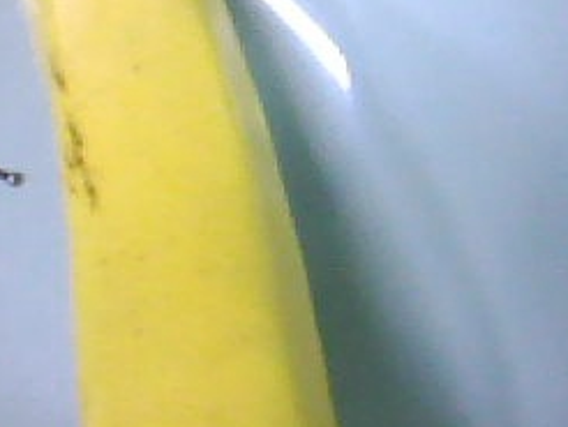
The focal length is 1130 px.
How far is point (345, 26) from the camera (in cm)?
23.5
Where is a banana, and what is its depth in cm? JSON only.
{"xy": [204, 395], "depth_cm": 15.9}
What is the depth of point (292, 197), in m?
0.232
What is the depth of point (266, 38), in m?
0.238
